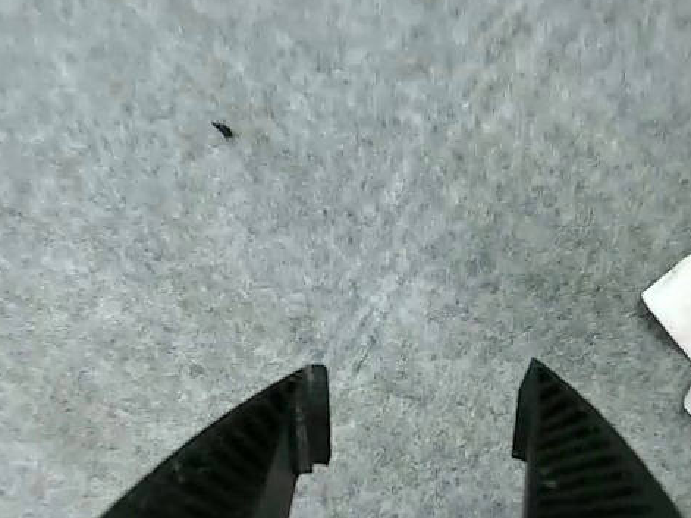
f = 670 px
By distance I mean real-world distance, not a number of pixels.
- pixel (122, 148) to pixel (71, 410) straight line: 8.4 cm
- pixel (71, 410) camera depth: 21.2 cm
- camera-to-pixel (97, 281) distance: 20.3 cm
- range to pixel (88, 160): 19.7 cm
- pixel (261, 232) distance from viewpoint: 19.8 cm
